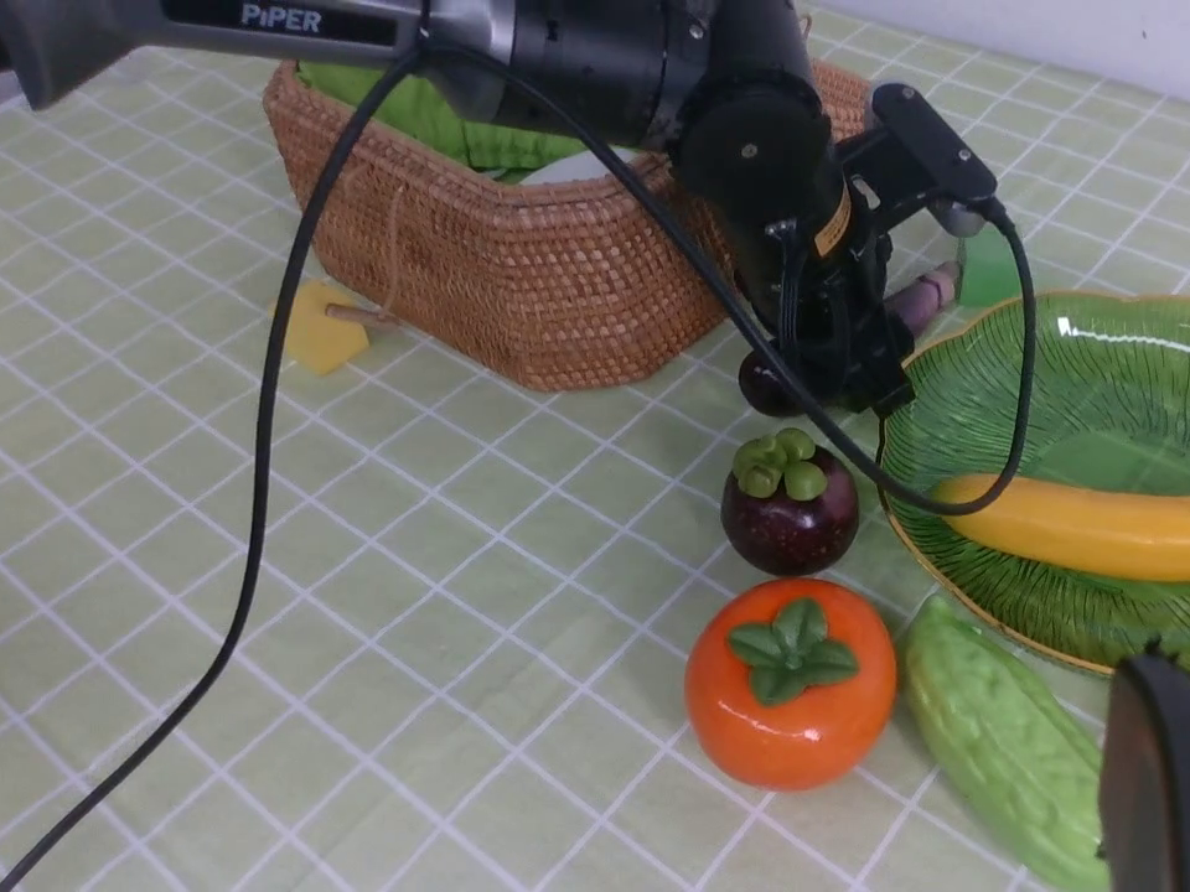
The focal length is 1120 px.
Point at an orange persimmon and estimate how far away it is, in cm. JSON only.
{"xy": [792, 654], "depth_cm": 43.1}
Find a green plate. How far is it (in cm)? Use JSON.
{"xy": [1173, 382], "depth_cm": 59.6}
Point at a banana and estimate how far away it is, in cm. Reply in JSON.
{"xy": [1112, 534], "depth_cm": 49.4}
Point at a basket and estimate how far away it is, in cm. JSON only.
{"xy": [533, 274], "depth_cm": 55.3}
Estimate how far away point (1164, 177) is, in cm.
75.7
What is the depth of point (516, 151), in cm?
70.5
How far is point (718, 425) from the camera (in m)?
0.60
